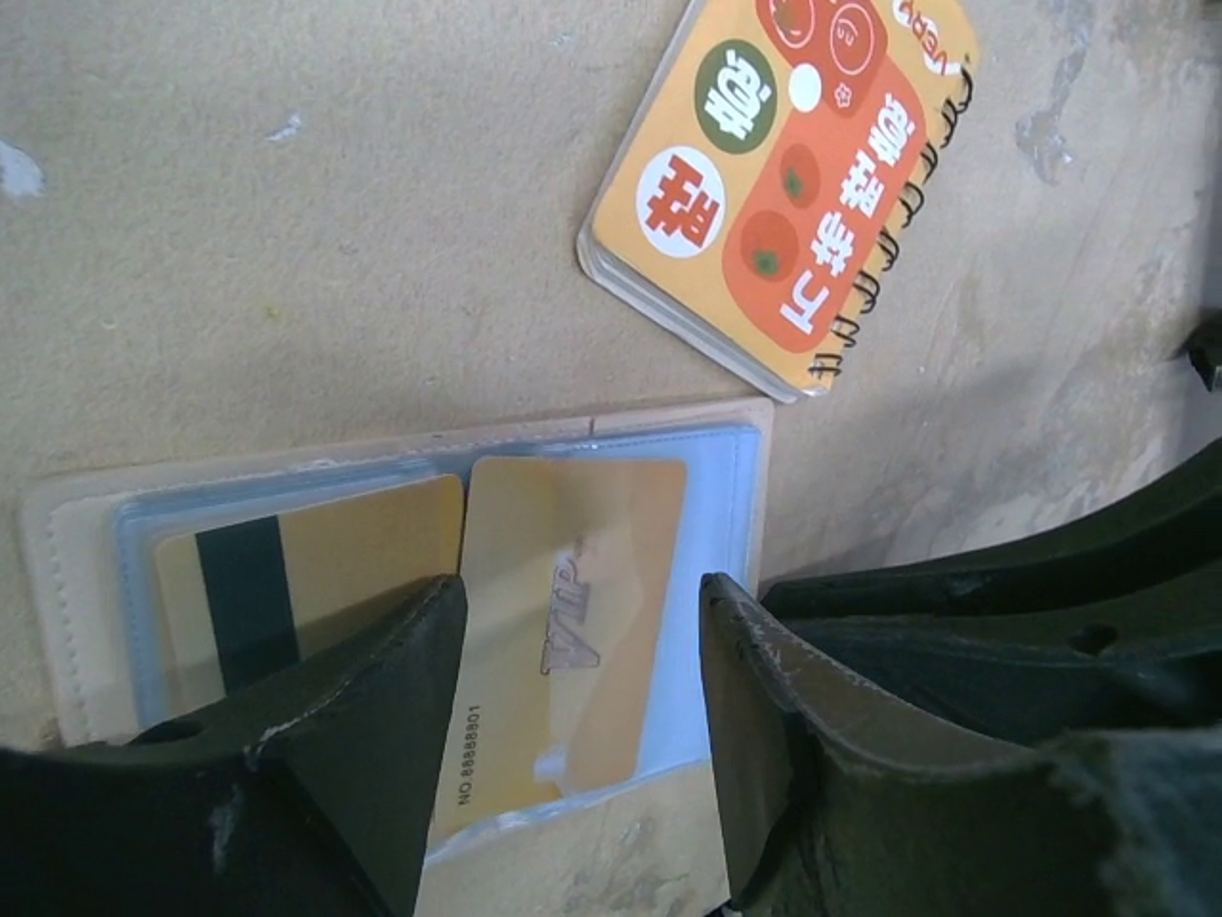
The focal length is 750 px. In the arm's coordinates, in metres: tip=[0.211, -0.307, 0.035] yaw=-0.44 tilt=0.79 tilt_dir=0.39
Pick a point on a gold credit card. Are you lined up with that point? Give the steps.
Gold credit card: at (575, 554)
Going straight down, the gripper lands at: (530, 557)
Error right in the picture: about 0.011 m
Error up in the picture: about -0.002 m
Picture right, in the arm's axes = (cos(yaw), sin(yaw)) = (cos(-0.44), sin(-0.44)) = (0.905, -0.426)
Picture up, in the arm's axes = (-sin(yaw), cos(yaw)) = (0.426, 0.905)
Move = error right * picture right + error up * picture up = 0.011 * (0.905, -0.426) + (-0.002) * (0.426, 0.905) = (0.009, -0.006) m
Goal = tip + move = (0.211, -0.307) + (0.009, -0.006) = (0.220, -0.313) m
Distance to move = sqrt(0.009^2 + (-0.006)^2) = 0.011 m
Lined up (within 0.02 m)? 0.011 < 0.02, so yes
